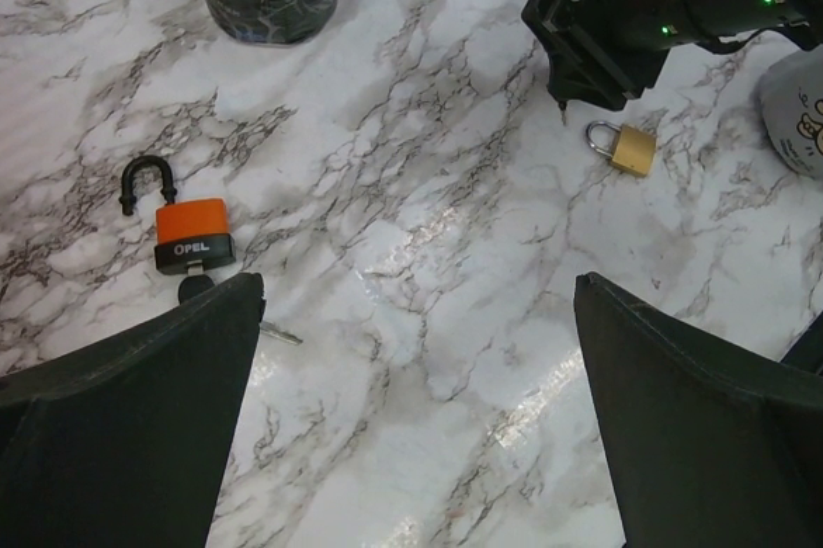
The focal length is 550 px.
Prompt: A guess about which side of the cartoon-printed mug near x=822, y=97 the orange-and-black padlock near x=191, y=228 is on turned out correct. Which side was guessed, left or right?
Response: left

Prompt: From the camera's point of view, which way should the gripper move to get away from the brass padlock near x=631, y=153, right or left?
Response: left

Prompt: Where, right or left, would the brass padlock near x=631, y=153 be in a left-right mirrored copy of the picture?
Response: left

Prompt: If the cartoon-printed mug near x=822, y=97 must leave the photo by the nearest side, which way does it travel, left or right?
Response: right

Prompt: If you convert top-origin pixel y to y-up coordinates using y' = height - y, which has the smaller y', the orange-and-black padlock near x=191, y=228 or the cartoon-printed mug near x=822, y=97?
Response: the orange-and-black padlock

Prompt: If you covered the left half of this photo with your hand, would most of the orange-and-black padlock near x=191, y=228 still be visible?
Response: no

